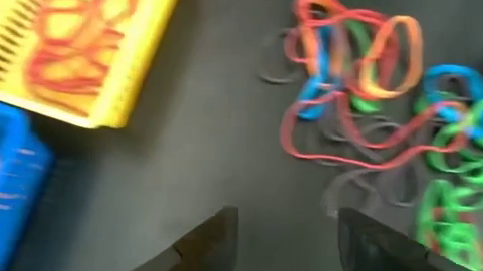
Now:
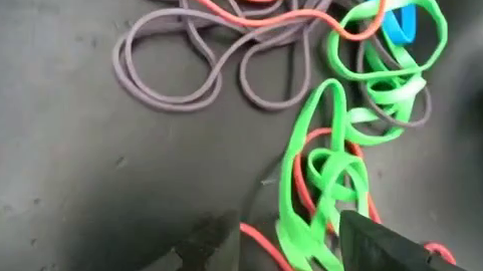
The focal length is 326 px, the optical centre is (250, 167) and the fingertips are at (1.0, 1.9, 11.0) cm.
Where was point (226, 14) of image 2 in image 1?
[370, 165]
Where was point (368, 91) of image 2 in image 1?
[466, 179]
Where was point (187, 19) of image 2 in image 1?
[351, 176]
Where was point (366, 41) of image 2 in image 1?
[458, 147]
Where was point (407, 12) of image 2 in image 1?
out of view
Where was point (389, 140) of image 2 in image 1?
out of view
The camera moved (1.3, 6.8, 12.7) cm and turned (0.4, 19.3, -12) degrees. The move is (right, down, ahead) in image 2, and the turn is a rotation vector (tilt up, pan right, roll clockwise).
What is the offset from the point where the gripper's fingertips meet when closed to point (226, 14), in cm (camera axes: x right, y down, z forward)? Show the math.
In image 1: (370, 165)
Lens distortion: small
Corrected for the turn = (370, 165) rotated by (-0.4, -19.3, 12) degrees = (254, 180)
Disparity in y = 180 - 14 = 166 px
Pixels from centre = 180 - 167 = 13 px
Depth = (focal length × move down - pixels from centre × move ahead) / disparity = (326 × 6.8 - 13 × 12.7) / 166 = (2216.8 - 165.1) / 166 = 2051.7 / 166 = 12.4 cm
Right of the camera = (x - centre x) × depth / focal length = (226 - 250) × 12.4 / 326 = -0.9 cm
Down from the camera = (y - centre y) × depth / focal length = (14 - 167) × 12.4 / 326 = -5.8 cm
From the fingertips = (right, down, depth) - fingertips = (-0.9, -5.8, 12.4) - (1.0, 1.9, 11.0) = (-1.9, -7.7, 1.4) cm
Would the fingertips close on that exact spot? no
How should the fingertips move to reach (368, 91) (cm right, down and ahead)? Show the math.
In image 1: (466, 179)
Lens distortion: small
Corrected for the turn = (466, 179) rotated by (-0.4, -19.3, 12) degrees = (327, 207)
Disparity in y = 207 - 91 = 116 px
Pixels from centre = 207 - 167 = 40 px
Depth = (focal length × move down - pixels from centre × move ahead) / disparity = (326 × 6.8 - 40 × 12.7) / 116 = (2216.8 - 508) / 116 = 1708.8 / 116 = 14.7 cm
Right of the camera = (x - centre x) × depth / focal length = (368 - 250) × 14.7 / 326 = 5.3 cm
Down from the camera = (y - centre y) × depth / focal length = (91 - 167) × 14.7 / 326 = -3.4 cm
From the fingertips = (right, down, depth) - fingertips = (5.3, -3.4, 14.7) - (1.0, 1.9, 11.0) = (4.3, -5.3, 3.7) cm
Would the fingertips close on that exact spot? no
